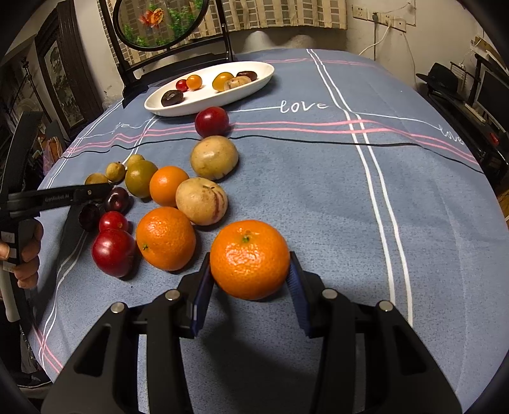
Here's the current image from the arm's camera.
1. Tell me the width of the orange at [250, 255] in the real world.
~0.042 metres
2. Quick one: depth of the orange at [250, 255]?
~0.093 metres
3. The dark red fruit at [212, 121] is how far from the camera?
~0.204 metres
